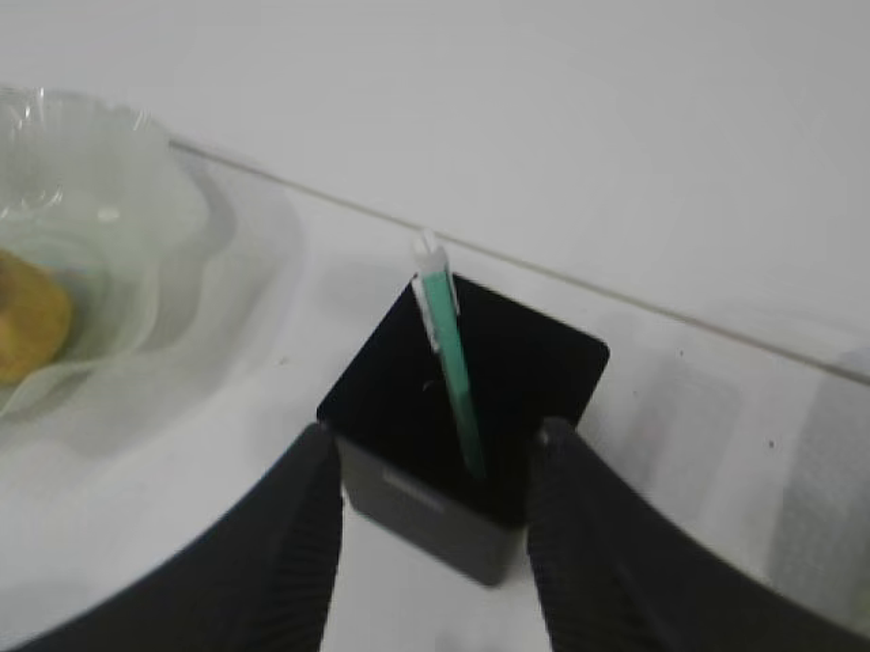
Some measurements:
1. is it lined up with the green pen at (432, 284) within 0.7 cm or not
no
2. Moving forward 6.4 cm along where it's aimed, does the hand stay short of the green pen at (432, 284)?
yes
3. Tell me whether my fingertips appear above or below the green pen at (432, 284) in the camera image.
below
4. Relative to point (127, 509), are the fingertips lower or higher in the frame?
higher
